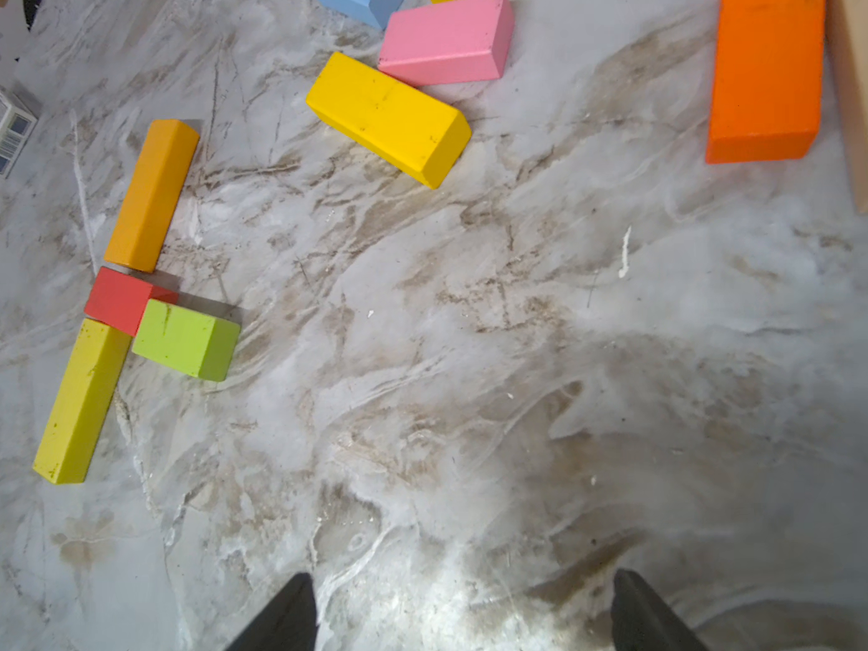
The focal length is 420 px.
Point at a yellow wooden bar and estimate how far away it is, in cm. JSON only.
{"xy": [102, 343], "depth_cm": 24.7}
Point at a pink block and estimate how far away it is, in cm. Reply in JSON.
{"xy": [447, 42], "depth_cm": 18.5}
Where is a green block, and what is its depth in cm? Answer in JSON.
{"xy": [189, 340], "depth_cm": 21.5}
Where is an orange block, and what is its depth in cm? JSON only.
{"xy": [767, 94], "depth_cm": 13.2}
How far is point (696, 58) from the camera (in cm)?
15.7
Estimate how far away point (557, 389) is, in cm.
15.4
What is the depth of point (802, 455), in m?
0.123
